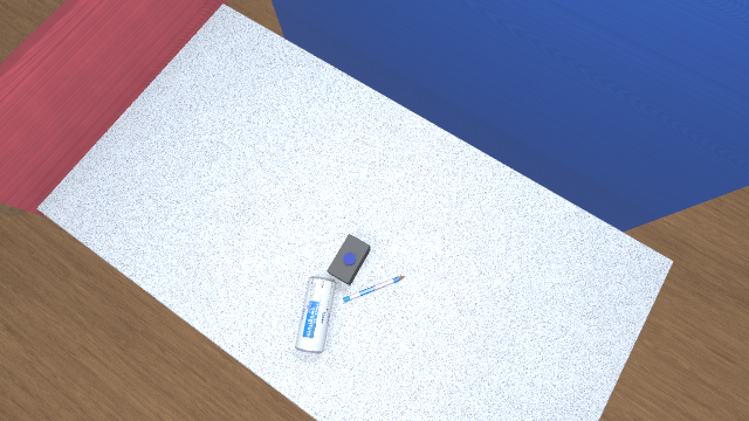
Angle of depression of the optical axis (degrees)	74°
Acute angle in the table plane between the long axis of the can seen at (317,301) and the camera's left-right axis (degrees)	81°
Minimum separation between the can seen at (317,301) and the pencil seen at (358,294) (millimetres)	21 mm
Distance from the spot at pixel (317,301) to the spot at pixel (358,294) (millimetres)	86 mm
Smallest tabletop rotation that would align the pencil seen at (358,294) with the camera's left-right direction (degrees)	21°
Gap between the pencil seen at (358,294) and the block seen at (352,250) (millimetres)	17 mm
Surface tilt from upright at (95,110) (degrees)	0°
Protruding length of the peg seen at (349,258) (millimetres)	8 mm
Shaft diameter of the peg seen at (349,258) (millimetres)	23 mm
